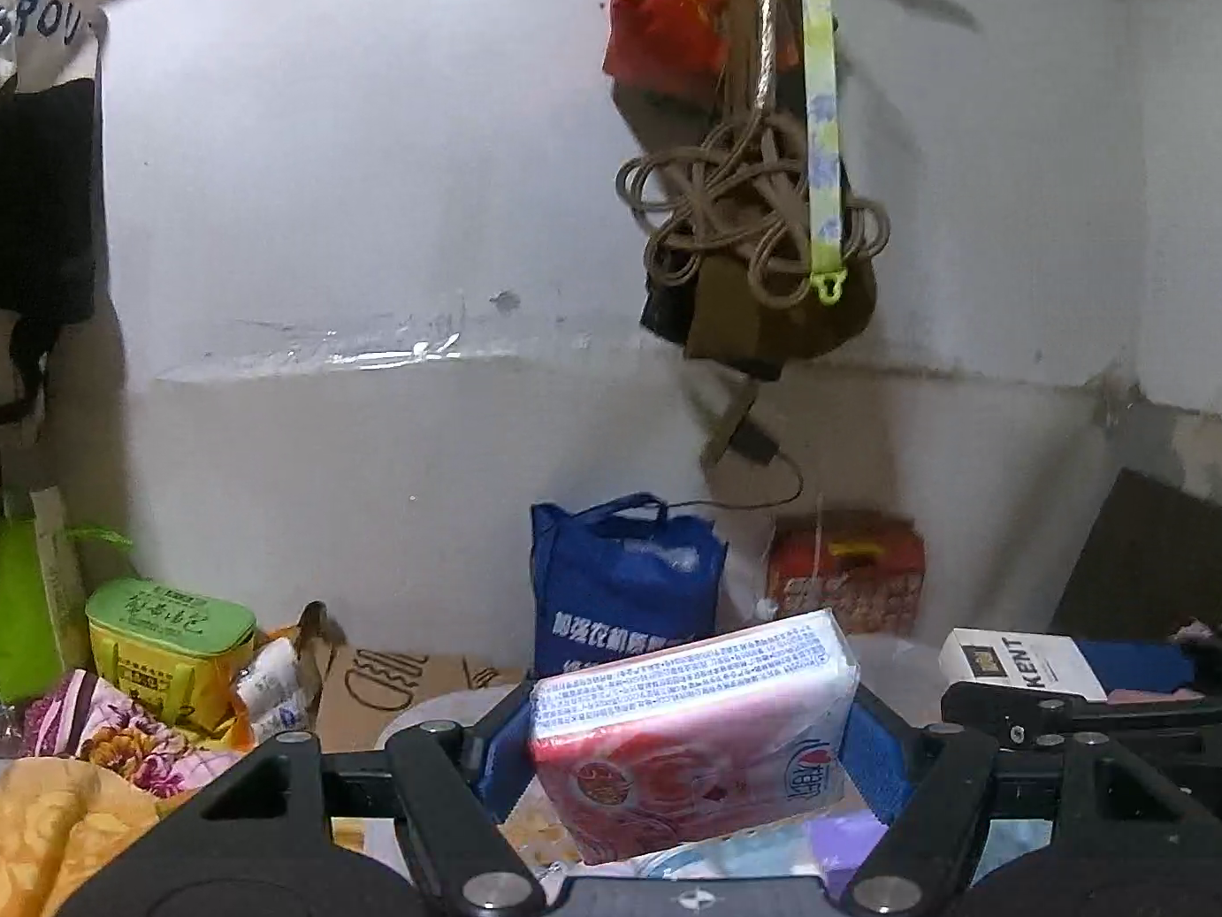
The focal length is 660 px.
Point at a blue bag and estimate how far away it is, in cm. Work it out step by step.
Position in the image: (619, 586)
Opposite edges: (534, 591), (722, 571)
Size in the image = √((722 - 534)² + (591 - 571)²) = 189 px
Physical size ≈ 25.6 cm
Distance from the camera = focal length × physical size / size in the image = 660 × 25.6 / 189 = 89.4 cm
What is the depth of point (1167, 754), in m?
0.116
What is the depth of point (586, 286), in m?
0.846
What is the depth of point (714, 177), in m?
0.629
